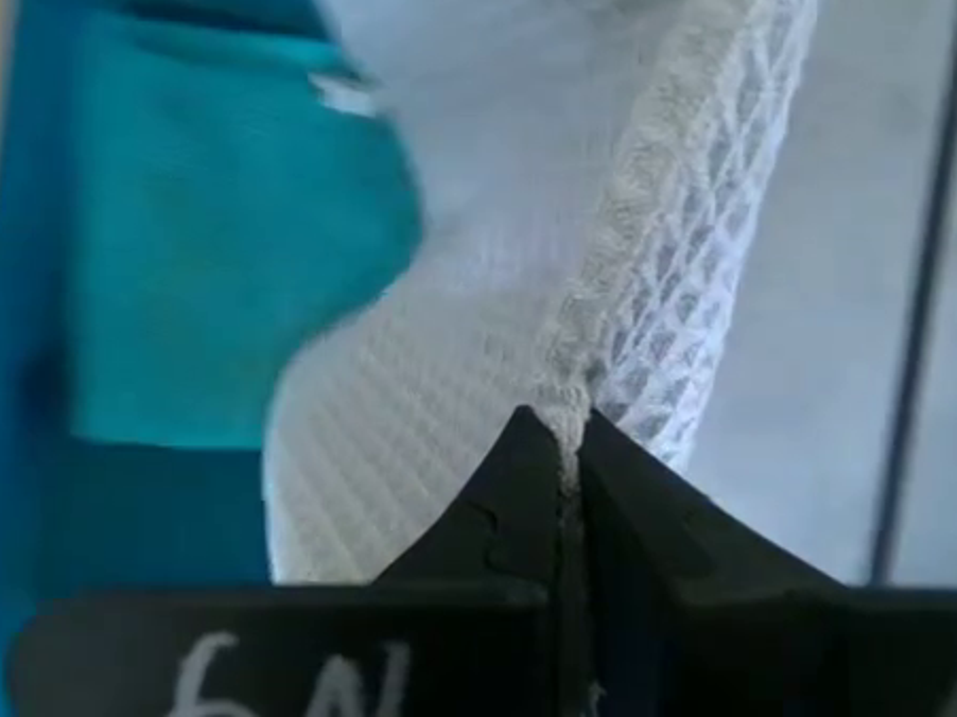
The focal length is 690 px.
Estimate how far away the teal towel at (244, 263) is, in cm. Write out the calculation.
Real size ≈ 14.8 cm
Opposite edges: (237, 446), (253, 35)
Size in pixels = sqrt((253 - 237)^2 + (446 - 35)^2) = 411 px
Distance from the camera = focal length * real size / size in pixels = 690 * 14.8 / 411 = 24.8 cm
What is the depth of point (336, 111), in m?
0.251
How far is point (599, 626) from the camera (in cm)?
7.8
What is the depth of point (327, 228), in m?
0.250
